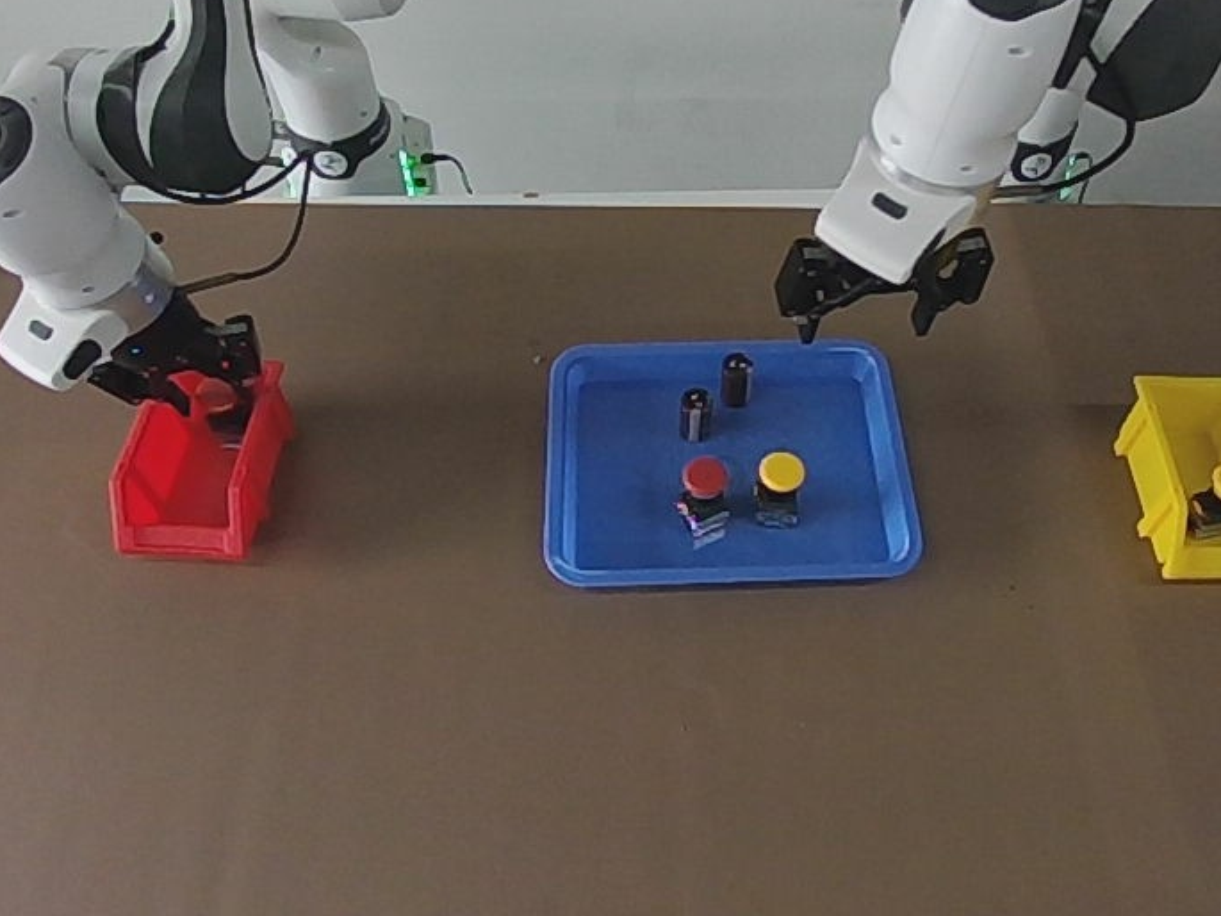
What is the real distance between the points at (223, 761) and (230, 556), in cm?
17.8
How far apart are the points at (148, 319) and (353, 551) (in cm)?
27.6
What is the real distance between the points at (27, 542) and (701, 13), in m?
1.256
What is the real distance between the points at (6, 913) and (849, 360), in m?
0.842
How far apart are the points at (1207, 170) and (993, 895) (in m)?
1.667
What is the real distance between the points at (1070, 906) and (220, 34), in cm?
87.4
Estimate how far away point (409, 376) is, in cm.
110.0
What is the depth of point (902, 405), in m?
1.074
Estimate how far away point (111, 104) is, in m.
0.732
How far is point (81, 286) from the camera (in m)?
0.759
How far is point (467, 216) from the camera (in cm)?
123.8
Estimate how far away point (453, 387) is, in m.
1.092
